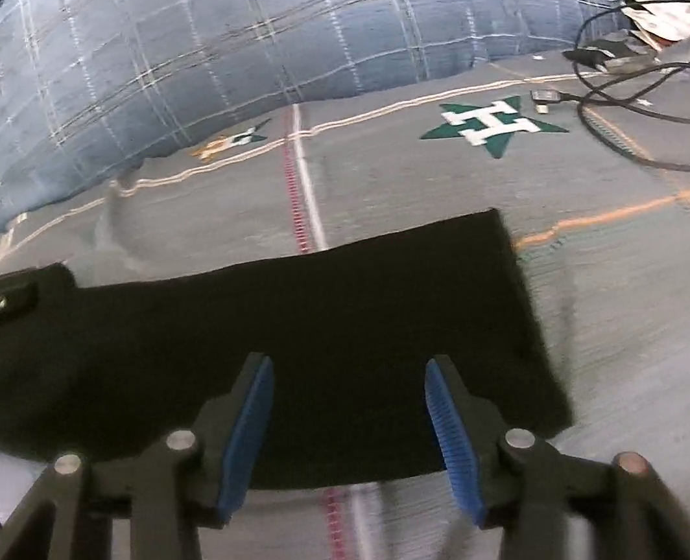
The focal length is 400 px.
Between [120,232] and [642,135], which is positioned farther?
[120,232]

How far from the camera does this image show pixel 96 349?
0.632 ft

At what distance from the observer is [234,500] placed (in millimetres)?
71

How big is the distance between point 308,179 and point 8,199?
0.521 m

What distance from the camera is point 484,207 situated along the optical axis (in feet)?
0.705

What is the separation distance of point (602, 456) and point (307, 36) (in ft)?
1.507

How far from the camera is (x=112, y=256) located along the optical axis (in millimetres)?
272

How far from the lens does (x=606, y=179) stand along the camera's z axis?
206mm

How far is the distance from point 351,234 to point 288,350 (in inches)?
3.25

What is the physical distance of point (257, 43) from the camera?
39.1 cm

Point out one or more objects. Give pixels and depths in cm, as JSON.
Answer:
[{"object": "grey star-print bedspread", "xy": [661, 280], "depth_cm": 15.5}]

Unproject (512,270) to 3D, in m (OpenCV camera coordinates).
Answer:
(0.073, -0.004, 0.164)

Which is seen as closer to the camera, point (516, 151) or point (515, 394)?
point (515, 394)

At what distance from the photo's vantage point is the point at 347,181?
0.860 feet

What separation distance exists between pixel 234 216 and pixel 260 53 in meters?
0.252

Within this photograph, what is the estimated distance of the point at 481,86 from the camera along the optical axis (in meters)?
0.334

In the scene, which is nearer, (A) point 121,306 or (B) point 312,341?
(B) point 312,341

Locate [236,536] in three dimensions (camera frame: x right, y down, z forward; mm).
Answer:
(-47, 113, 145)
